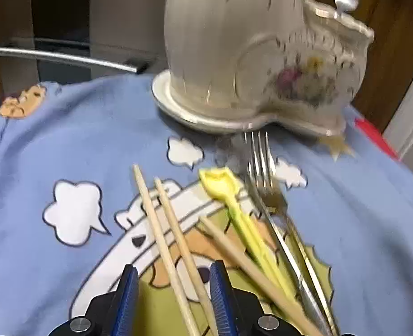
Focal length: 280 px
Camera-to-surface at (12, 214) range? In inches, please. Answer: 5.1 in
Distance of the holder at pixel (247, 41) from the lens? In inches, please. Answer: 6.0 in
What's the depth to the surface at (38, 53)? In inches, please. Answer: 21.2 in
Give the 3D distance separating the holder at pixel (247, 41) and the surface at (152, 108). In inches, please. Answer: 4.1 in
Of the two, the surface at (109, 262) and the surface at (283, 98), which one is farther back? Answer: The surface at (283, 98)
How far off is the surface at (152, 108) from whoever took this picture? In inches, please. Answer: 8.9 in
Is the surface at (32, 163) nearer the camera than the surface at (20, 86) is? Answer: Yep
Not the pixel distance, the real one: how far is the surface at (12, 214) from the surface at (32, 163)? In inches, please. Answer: 1.6 in
